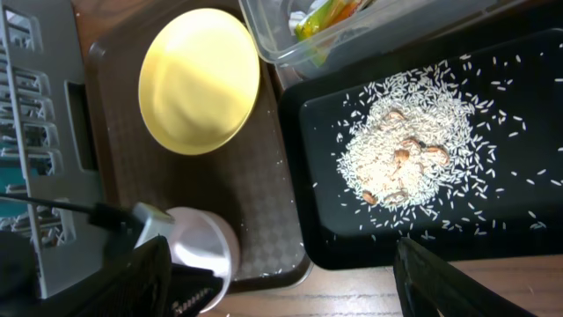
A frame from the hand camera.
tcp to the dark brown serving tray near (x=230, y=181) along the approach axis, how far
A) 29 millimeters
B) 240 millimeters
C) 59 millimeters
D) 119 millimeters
B)
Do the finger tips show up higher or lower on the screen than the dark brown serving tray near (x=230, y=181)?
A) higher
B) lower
B)
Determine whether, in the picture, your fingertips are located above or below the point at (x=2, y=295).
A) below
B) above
B)
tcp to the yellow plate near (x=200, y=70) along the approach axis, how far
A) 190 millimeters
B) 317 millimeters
B)
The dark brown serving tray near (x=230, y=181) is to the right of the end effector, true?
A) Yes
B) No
B)
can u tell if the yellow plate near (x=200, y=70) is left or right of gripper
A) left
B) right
A)
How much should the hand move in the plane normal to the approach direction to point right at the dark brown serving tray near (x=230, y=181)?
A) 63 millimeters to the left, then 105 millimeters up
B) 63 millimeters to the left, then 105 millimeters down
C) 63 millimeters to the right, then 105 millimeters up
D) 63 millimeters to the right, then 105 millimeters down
B)
